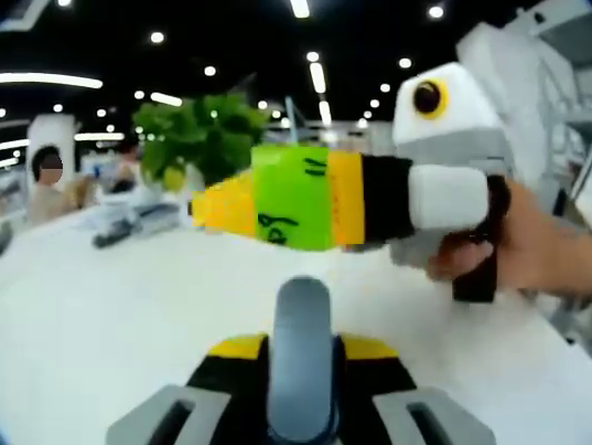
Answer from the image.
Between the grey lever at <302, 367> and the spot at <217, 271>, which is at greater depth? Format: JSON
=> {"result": "spot at <217, 271>"}
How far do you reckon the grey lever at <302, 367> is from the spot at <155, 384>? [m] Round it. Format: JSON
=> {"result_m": 0.09}
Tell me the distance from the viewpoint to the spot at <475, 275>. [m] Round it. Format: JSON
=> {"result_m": 0.11}
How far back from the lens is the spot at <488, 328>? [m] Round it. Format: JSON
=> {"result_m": 0.11}
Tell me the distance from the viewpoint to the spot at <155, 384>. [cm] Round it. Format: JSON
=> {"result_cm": 9}
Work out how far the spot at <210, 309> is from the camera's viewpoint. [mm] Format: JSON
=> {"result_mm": 163}
